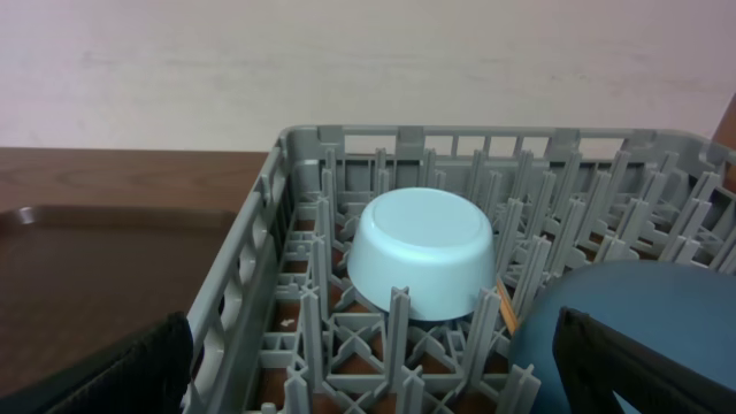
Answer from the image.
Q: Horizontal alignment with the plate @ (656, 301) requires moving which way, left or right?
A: right
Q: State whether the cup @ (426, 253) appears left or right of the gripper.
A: right
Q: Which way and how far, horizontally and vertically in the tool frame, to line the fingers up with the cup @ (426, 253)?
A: 3.9 cm to the right; 5.8 cm down
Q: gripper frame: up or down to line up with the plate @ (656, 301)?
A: down
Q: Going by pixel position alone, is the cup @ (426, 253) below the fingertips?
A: no
